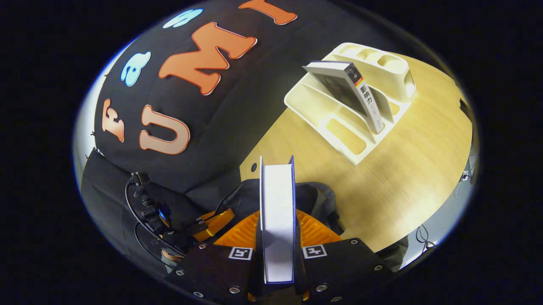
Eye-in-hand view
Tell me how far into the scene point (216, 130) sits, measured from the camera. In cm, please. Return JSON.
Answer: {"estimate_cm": 64.4}
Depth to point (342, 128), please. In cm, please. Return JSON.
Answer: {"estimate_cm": 38.7}
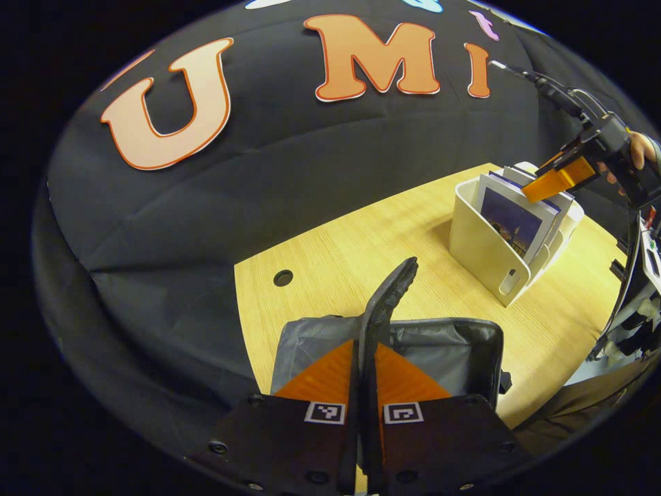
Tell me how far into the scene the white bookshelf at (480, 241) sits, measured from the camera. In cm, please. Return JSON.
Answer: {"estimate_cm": 36.1}
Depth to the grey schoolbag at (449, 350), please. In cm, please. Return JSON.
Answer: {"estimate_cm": 30.1}
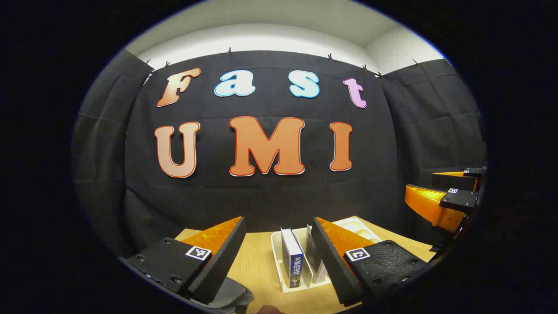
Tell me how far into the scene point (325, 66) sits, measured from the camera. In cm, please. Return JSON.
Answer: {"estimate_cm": 76.1}
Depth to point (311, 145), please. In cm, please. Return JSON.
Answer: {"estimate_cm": 72.6}
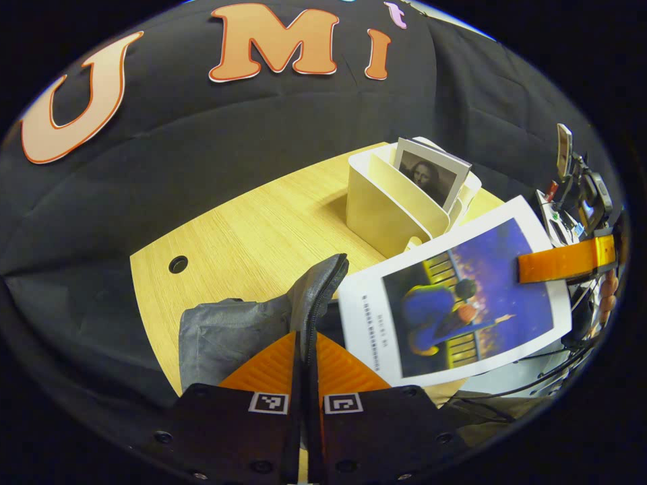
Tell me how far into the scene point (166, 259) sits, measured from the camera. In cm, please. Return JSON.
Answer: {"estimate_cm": 44.7}
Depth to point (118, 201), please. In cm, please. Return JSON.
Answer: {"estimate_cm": 33.4}
